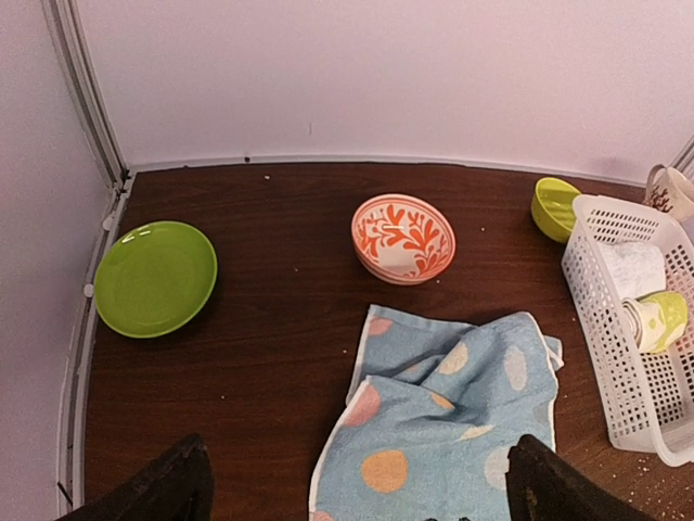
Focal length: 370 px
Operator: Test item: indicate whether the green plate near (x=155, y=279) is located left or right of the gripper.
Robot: left
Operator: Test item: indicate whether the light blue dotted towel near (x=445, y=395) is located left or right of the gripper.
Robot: right
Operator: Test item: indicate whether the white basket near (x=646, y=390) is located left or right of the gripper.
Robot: right
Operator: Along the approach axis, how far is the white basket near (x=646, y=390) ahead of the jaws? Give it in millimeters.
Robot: roughly 142 mm
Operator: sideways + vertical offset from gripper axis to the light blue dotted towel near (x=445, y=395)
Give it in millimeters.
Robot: right by 83 mm, down by 160 mm
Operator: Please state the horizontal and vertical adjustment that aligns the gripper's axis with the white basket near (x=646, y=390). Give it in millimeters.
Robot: right by 292 mm, down by 136 mm
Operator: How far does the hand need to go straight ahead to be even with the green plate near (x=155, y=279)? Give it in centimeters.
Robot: roughly 27.1 cm
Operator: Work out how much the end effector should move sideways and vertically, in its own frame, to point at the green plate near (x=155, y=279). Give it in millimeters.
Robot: left by 232 mm, down by 75 mm
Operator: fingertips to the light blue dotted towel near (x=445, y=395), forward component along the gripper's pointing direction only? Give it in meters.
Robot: roughly 0.192 m
